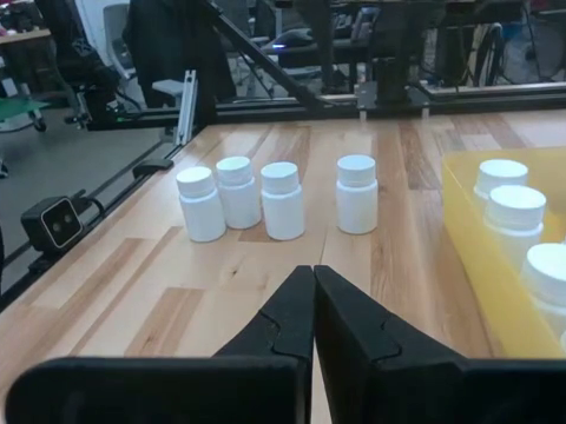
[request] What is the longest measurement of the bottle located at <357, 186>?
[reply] 7.7 cm.
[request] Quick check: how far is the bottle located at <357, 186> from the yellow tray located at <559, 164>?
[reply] 18.6 cm.
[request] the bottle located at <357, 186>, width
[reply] 3.9 cm.
